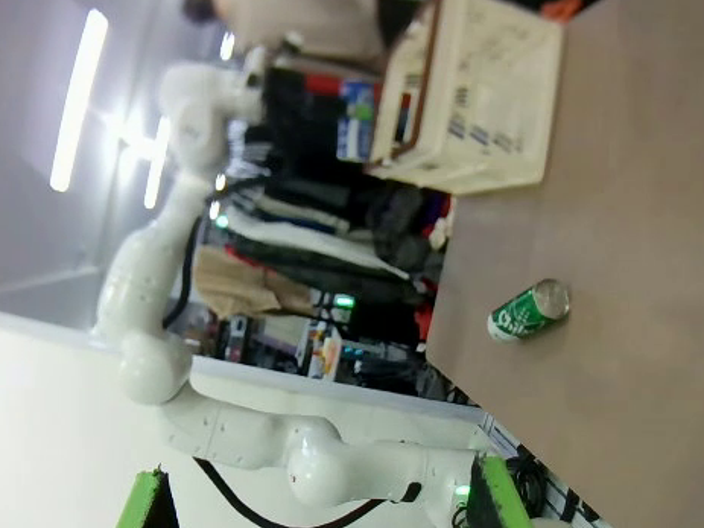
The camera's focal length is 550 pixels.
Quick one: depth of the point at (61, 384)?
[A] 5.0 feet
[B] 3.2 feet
[A] 5.0 feet
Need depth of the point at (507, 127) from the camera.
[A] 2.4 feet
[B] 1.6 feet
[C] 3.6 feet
[A] 2.4 feet
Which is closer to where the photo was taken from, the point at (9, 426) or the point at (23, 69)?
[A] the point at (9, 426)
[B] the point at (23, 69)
[A] the point at (9, 426)
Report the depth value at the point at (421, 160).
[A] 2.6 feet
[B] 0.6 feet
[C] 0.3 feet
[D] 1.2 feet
[A] 2.6 feet
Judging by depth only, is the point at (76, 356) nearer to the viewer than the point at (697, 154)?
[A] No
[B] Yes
[A] No
